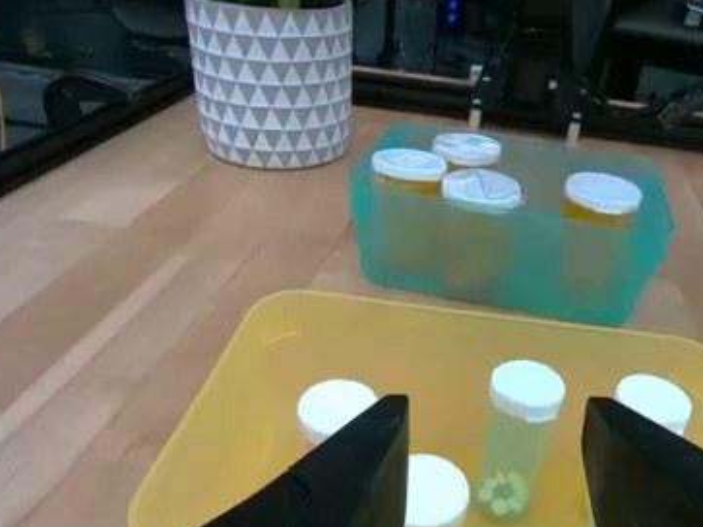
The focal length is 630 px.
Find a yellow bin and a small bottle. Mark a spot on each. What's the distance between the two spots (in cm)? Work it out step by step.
Yellow bin: at (421, 351), depth ≈ 26.4 cm
Small bottle: at (527, 384), depth ≈ 22.7 cm
Gap across the image ≈ 4.1 cm
Depth gap = 26.4 − 22.7 = 3.7 cm
Total distance = √(gap across the image² + depth gap²) = √(4.1² + 3.7²) = 5.5 cm
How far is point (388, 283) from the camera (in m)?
0.398
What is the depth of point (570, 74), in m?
0.677
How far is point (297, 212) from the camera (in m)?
0.472
